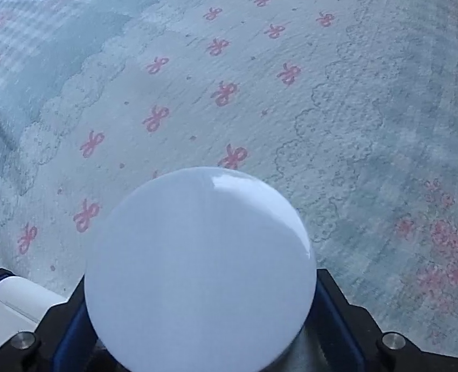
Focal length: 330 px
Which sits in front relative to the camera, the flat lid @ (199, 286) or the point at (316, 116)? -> flat lid @ (199, 286)
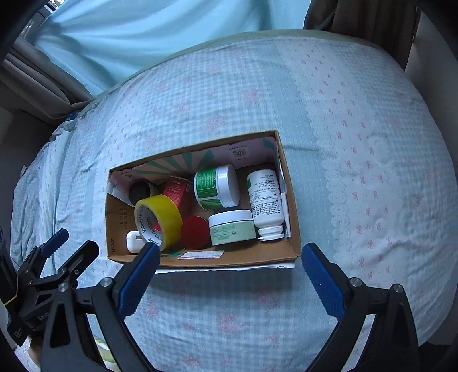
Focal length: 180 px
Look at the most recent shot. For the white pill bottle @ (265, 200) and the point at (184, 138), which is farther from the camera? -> point at (184, 138)
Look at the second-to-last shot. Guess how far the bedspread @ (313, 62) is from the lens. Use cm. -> 17.5
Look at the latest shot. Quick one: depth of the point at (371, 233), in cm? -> 23.8
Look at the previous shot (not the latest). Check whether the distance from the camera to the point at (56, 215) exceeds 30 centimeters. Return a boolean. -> False
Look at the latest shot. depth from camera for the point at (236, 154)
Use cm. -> 26.5
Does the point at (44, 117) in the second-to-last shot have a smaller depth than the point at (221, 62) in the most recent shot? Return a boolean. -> True
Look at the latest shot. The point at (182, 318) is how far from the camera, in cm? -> 28.4
